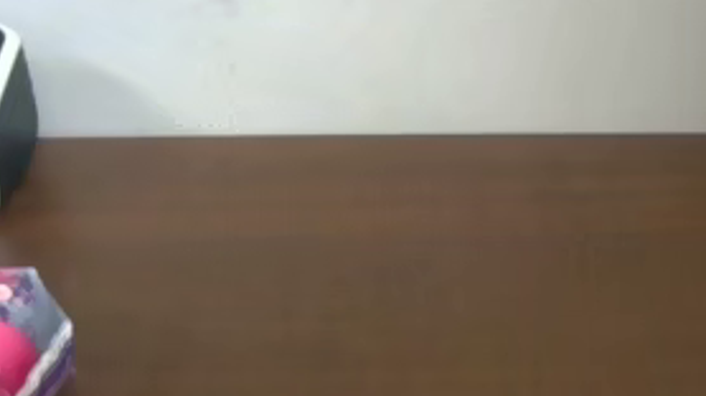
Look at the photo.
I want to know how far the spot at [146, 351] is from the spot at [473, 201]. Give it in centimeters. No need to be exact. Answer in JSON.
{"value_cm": 23}
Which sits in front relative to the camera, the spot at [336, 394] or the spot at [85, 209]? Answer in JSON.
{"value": "spot at [336, 394]"}
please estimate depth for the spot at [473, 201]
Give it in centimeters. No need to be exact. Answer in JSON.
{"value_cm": 53}
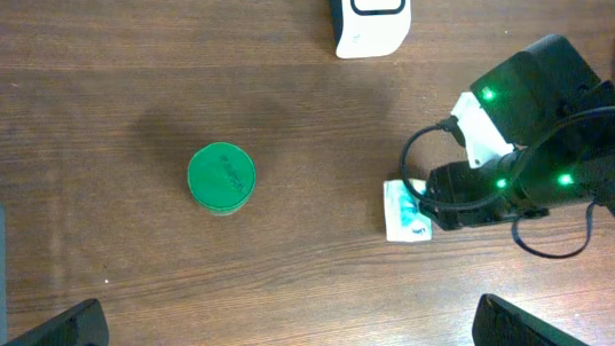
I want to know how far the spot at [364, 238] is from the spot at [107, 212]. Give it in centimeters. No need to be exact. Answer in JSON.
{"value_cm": 30}
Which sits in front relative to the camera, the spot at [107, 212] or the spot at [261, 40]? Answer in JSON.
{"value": "spot at [107, 212]"}
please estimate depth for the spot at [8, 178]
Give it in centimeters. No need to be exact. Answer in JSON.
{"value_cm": 38}
